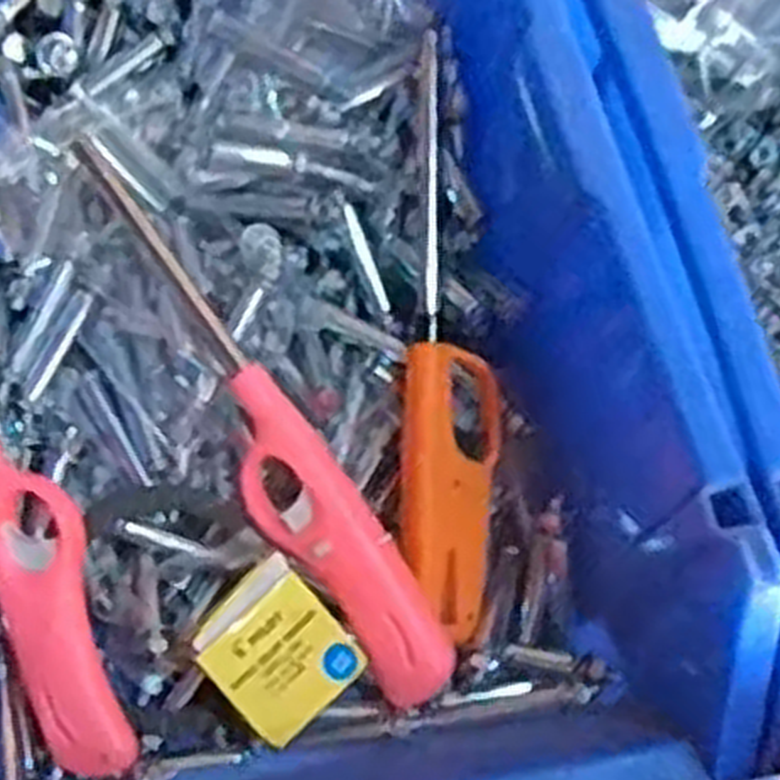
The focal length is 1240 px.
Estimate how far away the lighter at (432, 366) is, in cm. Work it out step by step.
Opposite edges: (436, 31), (436, 616)
True size ~ 25.2 cm
Size in the image = 616 - 31 = 585 px
Distance from the camera = focal length * true size / size in the image = 1240 * 25.2 / 585 = 53.4 cm
